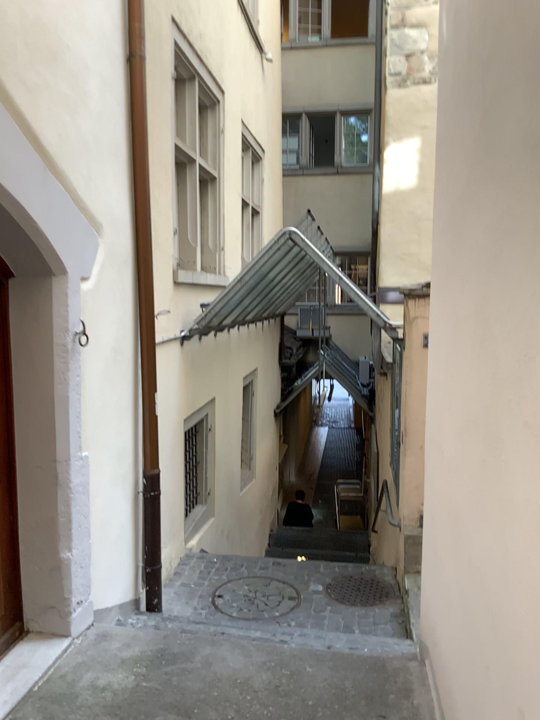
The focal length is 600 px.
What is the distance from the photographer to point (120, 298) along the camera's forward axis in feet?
11.4

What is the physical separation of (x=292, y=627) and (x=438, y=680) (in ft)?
4.12

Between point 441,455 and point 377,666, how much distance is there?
1142 millimetres

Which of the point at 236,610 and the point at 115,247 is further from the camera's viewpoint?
the point at 236,610

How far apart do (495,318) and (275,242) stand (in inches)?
135

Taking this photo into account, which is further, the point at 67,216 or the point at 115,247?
the point at 115,247

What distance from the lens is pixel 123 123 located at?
11.5ft

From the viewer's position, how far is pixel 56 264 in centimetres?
271

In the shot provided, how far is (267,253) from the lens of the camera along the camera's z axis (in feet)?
16.1

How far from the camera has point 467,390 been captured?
2.01 metres

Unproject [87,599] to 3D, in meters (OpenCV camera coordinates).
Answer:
(-0.98, 1.28, 3.18)

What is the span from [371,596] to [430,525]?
7.20 feet

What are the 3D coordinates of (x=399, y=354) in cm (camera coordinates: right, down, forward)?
(99, -3, 460)

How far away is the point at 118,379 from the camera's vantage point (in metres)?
3.49

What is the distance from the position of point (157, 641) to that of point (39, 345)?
1581 millimetres

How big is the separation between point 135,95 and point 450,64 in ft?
6.41

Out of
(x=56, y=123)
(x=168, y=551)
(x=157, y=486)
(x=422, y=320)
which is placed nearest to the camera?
(x=56, y=123)

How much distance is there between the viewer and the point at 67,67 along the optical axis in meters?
2.77

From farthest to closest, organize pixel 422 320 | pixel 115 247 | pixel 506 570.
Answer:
1. pixel 422 320
2. pixel 115 247
3. pixel 506 570

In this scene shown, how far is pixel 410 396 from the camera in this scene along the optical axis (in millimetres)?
4480

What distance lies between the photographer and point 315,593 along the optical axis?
4621 millimetres

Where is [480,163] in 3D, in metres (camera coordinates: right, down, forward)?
(0.64, -0.59, 1.82)

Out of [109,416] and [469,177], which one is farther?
[109,416]
